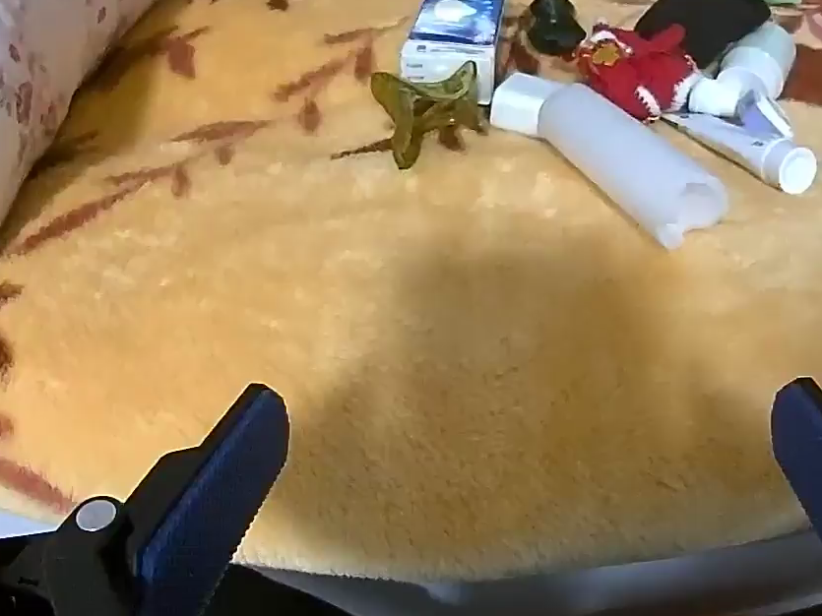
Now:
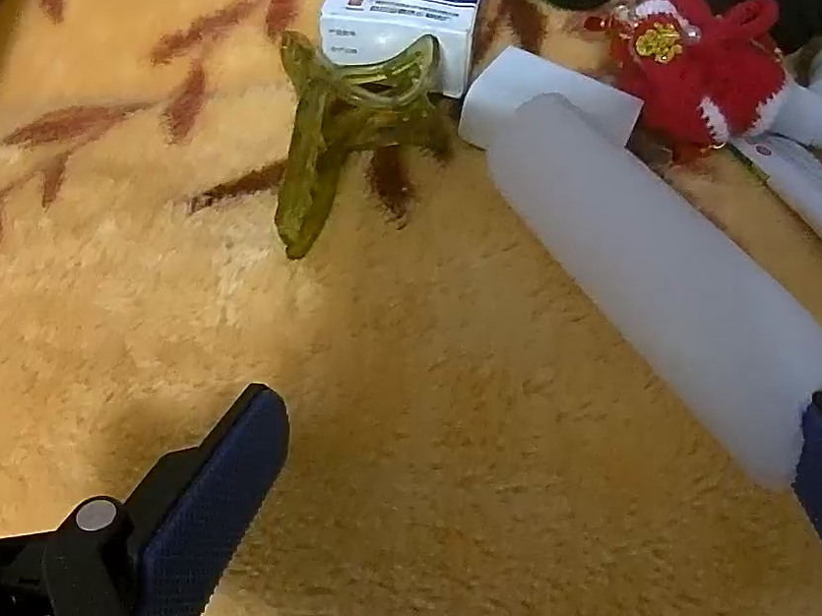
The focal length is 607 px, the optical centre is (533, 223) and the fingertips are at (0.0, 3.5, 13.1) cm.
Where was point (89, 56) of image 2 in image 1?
[223, 97]
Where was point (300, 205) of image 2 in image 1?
[404, 145]
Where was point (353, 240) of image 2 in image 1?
[436, 164]
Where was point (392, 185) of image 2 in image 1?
[454, 144]
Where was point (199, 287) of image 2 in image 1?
[345, 186]
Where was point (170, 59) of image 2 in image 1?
[288, 97]
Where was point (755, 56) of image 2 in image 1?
[671, 60]
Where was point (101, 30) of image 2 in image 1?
[230, 82]
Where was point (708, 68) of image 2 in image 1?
[639, 69]
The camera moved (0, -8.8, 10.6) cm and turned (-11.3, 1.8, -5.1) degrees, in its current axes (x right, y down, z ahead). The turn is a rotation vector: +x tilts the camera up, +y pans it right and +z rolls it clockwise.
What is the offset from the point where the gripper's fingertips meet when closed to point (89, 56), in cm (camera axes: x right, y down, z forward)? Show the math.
Same point in image 1: (223, 97)
Lens distortion: too large to triangulate
Estimated depth ≈ 20.2 cm
Right of the camera ≈ -19.2 cm
Down from the camera ≈ -7.2 cm
From the fingertips = (right, down, depth) - fingertips = (-19.2, -7.2, 20.2) - (0.0, 3.5, 13.1) = (-19.2, -10.7, 7.1) cm
Between the fingers? no
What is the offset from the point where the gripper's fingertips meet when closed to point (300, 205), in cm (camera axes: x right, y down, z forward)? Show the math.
Same point in image 1: (404, 145)
Lens distortion: small
With the camera's turn undone = (404, 145) rotated by (11.3, -1.8, 5.1) degrees = (390, 5)
Parallax in y = 5 - 205 = -200 px
Pixels from centre = 5 - 223 = -218 px
Depth = (focal length * move down - pixels from centre * move ahead) / parallax = (607 * (-8.8) - (-218) * 10.6) / (-200) = (-5341.6 - (-2310.8)) / (-200) = -3030.8 / (-200) = 15.2 cm
Right of the camera ≈ -6.2 cm
Down from the camera ≈ -0.5 cm
From the fingertips = (right, down, depth) - fingertips = (-6.2, -0.5, 15.2) - (0.0, 3.5, 13.1) = (-6.2, -4.0, 2.1) cm
Between the fingers? no
